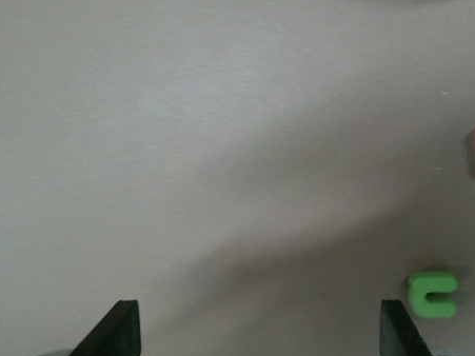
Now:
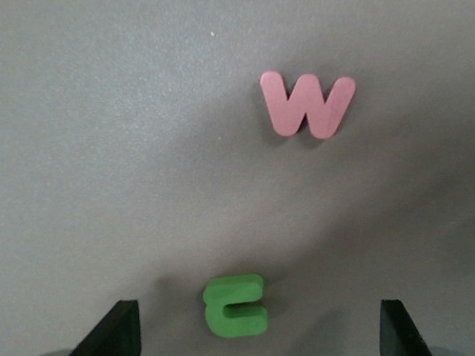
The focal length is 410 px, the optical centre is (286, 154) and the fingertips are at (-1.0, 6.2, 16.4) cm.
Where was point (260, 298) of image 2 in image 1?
[452, 290]
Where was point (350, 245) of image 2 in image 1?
out of view
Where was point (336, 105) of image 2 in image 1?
out of view
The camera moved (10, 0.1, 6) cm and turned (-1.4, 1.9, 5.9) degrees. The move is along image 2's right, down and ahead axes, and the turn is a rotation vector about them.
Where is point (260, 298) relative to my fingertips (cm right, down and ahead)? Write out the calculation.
In image 1: (452, 290)
Lens distortion: small
Without the rotation = (452, 290) rotated by (1.4, -1.9, -5.9) degrees = (448, 261)
Disparity in x = 448 - 260 = 188 px
Pixels from centre = 448 - 286 = 162 px
Depth = (focal length * move right - pixels from centre * move ahead) / disparity = (410 * 10 - 162 * 6) / 188 = (4100 - 972) / 188 = 3128 / 188 = 16.6 cm
Right of the camera = (x - centre x) * depth / focal length = (260 - 286) * 16.6 / 410 = -1.1 cm
Down from the camera = (y - centre y) * depth / focal length = (298 - 154) * 16.6 / 410 = 5.8 cm
From the fingertips = (right, down, depth) - fingertips = (-1.1, 5.8, 16.6) - (-1.0, 6.2, 16.4) = (-0.1, -0.4, 0.2) cm
Between the fingers? yes
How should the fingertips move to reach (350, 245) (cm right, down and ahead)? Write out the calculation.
In image 1: out of view, so can't triangulate
Estimated depth: about 16.9 cm
Right of the camera = (x - centre x) * depth / focal length = (350 - 286) * 16.9 / 410 = 2.6 cm
Down from the camera = (y - centre y) * depth / focal length = (245 - 154) * 16.9 / 410 = 3.8 cm
From the fingertips = (right, down, depth) - fingertips = (2.6, 3.8, 16.9) - (-1.0, 6.2, 16.4) = (3.6, -2.4, 0.5) cm
Between the fingers? no
